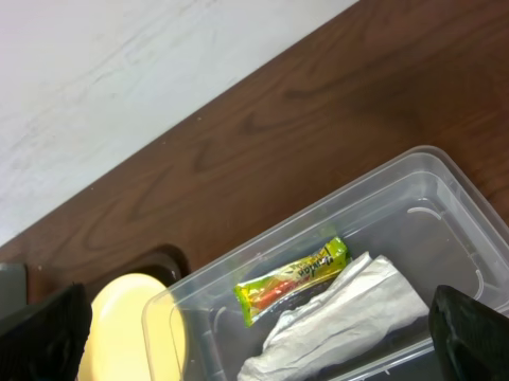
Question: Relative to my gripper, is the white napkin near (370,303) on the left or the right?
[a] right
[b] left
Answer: a

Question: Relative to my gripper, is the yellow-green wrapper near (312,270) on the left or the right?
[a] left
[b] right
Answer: b

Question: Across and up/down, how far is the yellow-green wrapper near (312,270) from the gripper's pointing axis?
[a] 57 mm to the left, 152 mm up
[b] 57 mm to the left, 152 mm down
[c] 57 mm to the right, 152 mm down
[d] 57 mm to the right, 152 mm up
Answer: c

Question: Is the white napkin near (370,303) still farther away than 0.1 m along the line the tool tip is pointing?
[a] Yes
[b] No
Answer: a

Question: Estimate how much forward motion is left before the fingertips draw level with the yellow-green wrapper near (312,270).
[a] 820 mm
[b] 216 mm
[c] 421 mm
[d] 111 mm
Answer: b

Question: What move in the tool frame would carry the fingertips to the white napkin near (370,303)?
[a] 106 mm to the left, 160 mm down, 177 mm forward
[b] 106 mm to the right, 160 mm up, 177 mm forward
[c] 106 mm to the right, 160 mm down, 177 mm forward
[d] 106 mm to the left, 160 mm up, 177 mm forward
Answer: c

